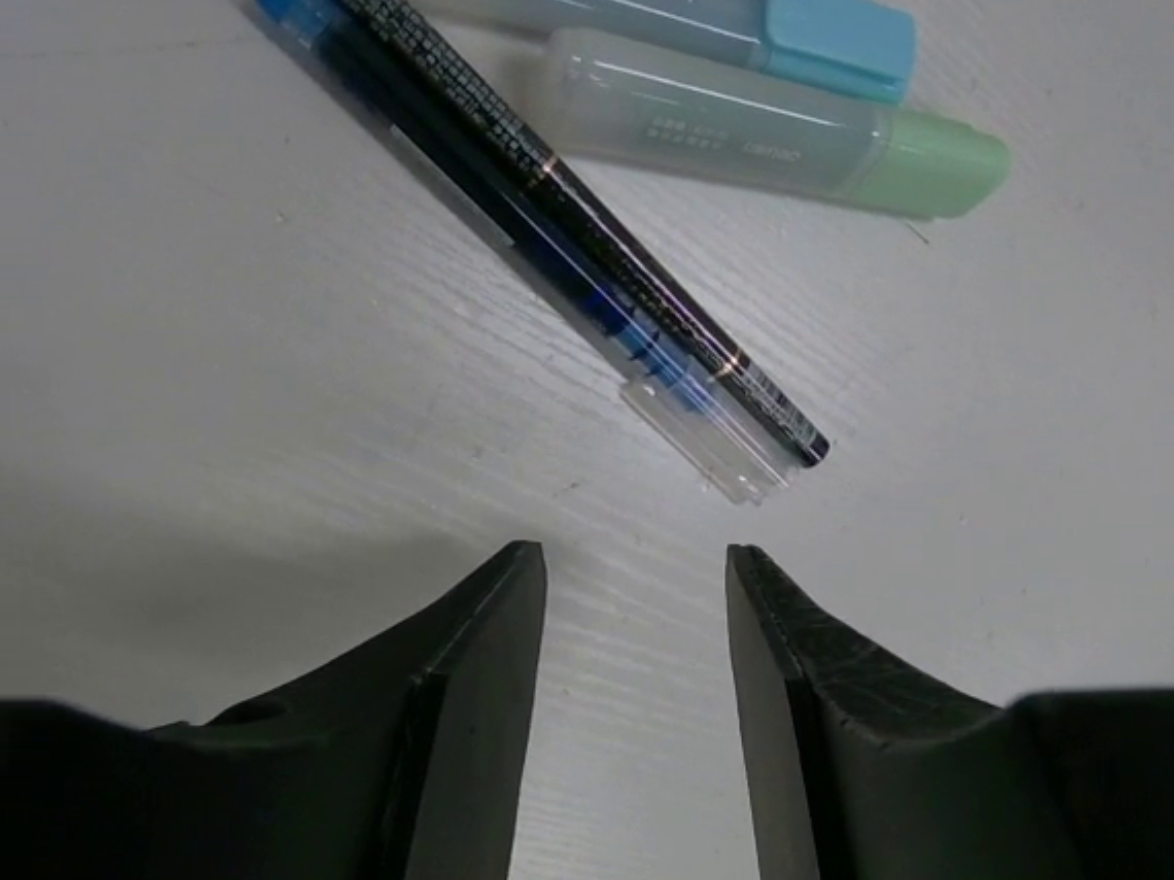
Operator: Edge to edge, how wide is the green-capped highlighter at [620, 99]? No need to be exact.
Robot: roughly 1 in
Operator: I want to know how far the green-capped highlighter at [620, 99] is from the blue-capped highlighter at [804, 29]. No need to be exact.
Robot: roughly 2 in
